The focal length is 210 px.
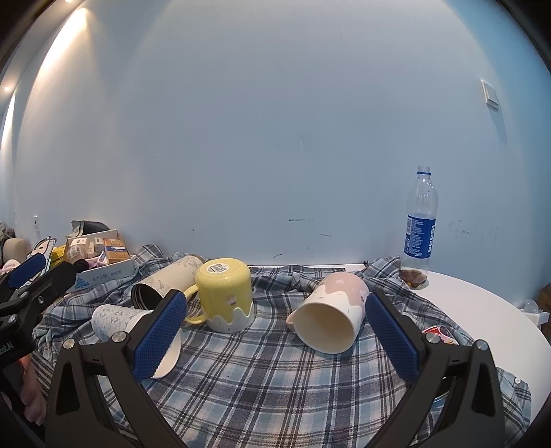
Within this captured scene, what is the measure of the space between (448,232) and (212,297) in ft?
1.993

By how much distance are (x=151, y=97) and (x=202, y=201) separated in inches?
13.41

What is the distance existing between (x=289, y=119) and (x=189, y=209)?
1.053 ft

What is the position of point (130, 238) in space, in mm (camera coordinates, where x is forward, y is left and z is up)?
(535, 435, -27)

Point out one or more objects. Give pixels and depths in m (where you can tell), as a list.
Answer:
- yellow mug [226,295]: 0.270 m
- paper cup [116,320]: 0.186 m
- red packet [439,333]
- tumbler [165,284]: 0.286 m
- plastic water bottle [418,224]
- white round table [482,303]

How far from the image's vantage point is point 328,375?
20.0 centimetres

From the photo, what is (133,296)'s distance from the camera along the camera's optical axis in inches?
10.98

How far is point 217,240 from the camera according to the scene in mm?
512

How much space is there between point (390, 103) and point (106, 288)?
74.1 centimetres

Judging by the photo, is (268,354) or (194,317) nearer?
(268,354)

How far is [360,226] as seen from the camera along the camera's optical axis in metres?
0.472

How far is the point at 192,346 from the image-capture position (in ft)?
0.821

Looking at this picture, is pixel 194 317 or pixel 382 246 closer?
pixel 194 317

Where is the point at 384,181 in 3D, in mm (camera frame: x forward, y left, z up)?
(436, -257, 113)

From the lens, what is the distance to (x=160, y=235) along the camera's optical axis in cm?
52.3

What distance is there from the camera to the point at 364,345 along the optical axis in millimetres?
238

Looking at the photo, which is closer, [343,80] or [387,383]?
[387,383]

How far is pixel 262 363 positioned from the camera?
226 millimetres
